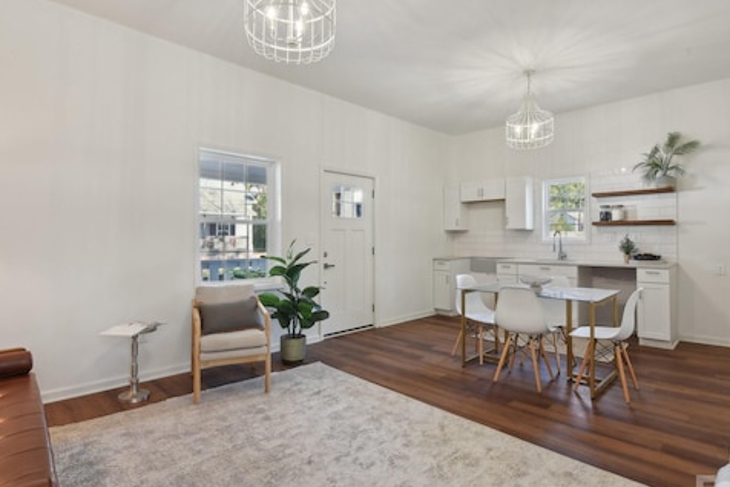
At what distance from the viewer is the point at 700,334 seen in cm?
484

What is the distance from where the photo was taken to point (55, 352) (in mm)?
3212

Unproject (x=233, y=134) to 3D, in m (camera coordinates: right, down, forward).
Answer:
(-1.37, -1.14, 4.26)

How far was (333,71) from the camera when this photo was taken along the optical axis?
4412 millimetres

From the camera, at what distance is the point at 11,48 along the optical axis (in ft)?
9.90

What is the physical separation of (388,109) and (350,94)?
797 mm

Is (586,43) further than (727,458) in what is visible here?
Yes

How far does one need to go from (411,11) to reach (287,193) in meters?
2.32

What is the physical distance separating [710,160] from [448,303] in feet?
12.3

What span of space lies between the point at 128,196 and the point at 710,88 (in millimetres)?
6320

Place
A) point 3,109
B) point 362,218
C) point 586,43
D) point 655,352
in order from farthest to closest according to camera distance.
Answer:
1. point 362,218
2. point 655,352
3. point 586,43
4. point 3,109

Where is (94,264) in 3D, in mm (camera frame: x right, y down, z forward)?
(-2245, 172, 3395)

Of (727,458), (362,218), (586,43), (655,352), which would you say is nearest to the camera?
(727,458)

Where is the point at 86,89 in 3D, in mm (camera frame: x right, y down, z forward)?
(-2289, -1268, 3347)

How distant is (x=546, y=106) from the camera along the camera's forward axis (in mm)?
5528

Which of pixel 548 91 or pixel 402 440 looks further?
pixel 548 91

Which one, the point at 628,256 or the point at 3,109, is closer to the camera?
the point at 3,109

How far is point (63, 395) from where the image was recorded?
3226 mm

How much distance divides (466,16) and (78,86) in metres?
3.21

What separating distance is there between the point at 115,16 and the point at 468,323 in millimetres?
4812

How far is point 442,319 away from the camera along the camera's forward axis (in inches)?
250

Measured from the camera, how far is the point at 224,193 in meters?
4.36

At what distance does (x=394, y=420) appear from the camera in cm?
289
